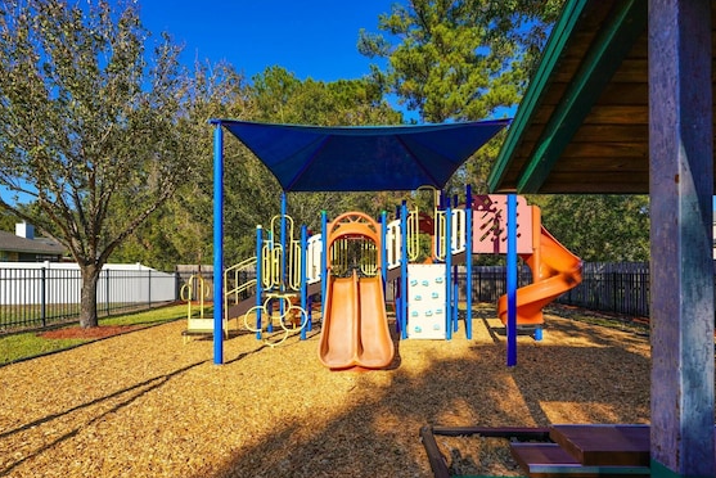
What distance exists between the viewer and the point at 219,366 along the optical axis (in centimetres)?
662

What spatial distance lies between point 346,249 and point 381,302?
4.02 meters

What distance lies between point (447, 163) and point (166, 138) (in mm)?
6858

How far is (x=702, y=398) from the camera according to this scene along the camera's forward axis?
66.6 inches

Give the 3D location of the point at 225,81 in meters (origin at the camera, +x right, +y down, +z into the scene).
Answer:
(-3.69, -4.38, 12.11)

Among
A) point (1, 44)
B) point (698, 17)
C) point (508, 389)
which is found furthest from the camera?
point (1, 44)

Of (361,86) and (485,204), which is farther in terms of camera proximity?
(361,86)

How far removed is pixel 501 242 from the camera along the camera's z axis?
1053 centimetres

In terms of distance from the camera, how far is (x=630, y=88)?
2.73 m

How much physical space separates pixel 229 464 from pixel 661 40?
3.74 metres

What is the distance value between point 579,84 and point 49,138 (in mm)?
10387

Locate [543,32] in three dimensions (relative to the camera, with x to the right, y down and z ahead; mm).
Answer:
(4948, -5518, 11730)

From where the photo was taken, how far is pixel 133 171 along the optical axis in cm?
1076

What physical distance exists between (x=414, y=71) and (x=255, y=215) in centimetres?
1004

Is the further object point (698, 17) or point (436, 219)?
point (436, 219)

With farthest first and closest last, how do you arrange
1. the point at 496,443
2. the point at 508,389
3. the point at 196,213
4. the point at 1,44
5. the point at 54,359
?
the point at 196,213 > the point at 1,44 > the point at 54,359 > the point at 508,389 > the point at 496,443

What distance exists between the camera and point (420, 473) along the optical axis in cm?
312

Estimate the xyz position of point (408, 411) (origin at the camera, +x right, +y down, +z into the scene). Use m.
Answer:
(0.53, 1.82, 4.57)

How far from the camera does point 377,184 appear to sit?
10.6m

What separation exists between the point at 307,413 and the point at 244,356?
10.8ft

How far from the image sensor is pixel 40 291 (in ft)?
72.3

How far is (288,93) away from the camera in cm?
2907

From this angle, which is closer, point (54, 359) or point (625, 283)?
point (54, 359)
